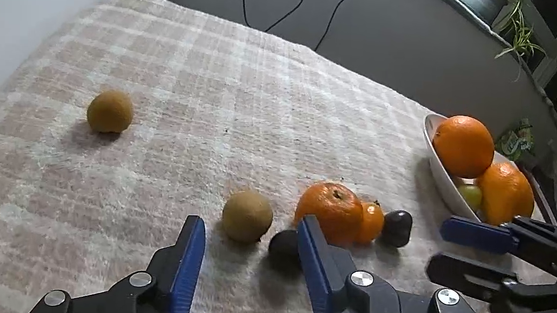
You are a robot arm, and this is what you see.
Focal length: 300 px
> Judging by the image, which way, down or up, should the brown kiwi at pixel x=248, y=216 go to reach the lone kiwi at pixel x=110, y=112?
Up.
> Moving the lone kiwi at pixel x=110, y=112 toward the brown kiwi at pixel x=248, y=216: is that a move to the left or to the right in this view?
Right.
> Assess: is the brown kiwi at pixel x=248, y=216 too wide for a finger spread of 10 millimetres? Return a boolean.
True
